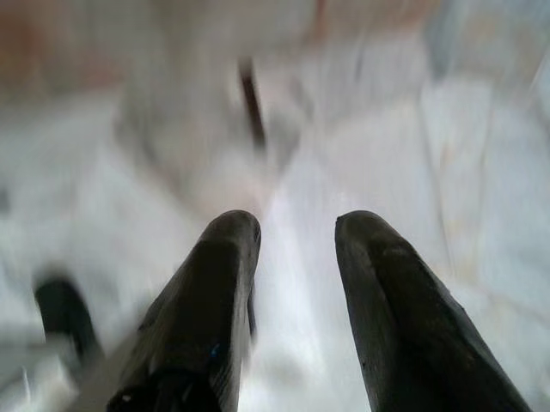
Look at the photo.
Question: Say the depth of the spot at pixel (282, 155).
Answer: It's 0.647 meters away.

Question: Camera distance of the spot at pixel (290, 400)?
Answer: The depth is 0.646 meters.

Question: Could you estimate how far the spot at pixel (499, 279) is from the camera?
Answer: Approximately 0.686 meters.

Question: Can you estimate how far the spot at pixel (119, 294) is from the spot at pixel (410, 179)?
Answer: 0.581 meters or so.

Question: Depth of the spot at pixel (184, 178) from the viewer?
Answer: About 0.636 meters.

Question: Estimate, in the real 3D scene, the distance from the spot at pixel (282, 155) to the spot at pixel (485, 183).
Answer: It comes to 0.411 meters.

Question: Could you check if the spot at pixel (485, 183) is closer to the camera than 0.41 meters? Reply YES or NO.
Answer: NO

